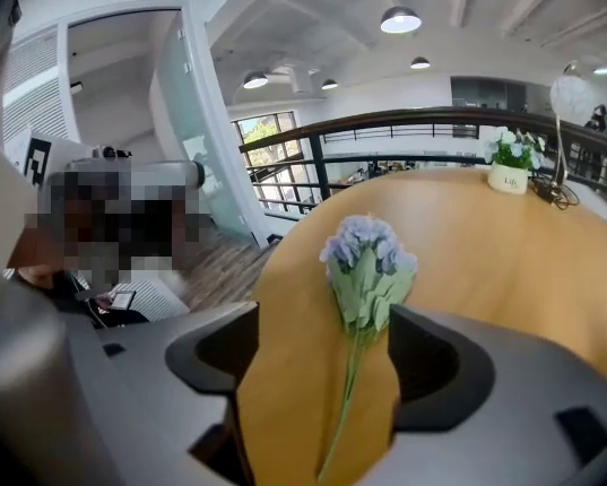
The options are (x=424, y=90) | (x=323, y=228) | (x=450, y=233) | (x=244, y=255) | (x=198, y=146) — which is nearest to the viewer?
(x=450, y=233)

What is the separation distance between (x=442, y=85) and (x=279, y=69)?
4.44 metres

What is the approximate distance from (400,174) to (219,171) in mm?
1319

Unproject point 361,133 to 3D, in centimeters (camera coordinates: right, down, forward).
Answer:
(187.7, -360.6, 475.3)

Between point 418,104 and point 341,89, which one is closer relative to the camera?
point 418,104

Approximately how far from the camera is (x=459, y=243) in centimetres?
23.5

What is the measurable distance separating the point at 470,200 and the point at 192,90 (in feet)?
5.52

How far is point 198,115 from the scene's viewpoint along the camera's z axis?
97.0 centimetres

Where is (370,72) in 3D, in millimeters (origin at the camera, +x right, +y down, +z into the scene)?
(1887, -5007, 3356)

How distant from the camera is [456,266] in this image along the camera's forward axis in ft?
0.69

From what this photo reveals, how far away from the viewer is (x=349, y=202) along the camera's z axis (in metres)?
0.46

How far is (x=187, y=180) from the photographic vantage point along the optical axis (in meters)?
0.12

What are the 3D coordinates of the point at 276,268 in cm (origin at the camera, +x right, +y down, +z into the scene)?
(-5.3, 5.0, 33.4)

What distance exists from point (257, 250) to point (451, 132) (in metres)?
5.82

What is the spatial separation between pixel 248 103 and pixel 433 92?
5.19 meters

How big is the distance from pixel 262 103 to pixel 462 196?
5.18 m

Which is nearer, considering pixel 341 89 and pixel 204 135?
pixel 204 135

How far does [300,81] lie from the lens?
3055mm

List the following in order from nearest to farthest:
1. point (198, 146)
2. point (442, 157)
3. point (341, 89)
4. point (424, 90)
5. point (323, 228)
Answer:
point (323, 228) → point (442, 157) → point (198, 146) → point (424, 90) → point (341, 89)

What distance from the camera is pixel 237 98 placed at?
321.4 centimetres

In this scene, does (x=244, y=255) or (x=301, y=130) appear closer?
(x=301, y=130)

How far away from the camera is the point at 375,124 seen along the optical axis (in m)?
0.66

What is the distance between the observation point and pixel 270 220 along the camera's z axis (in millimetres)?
1761
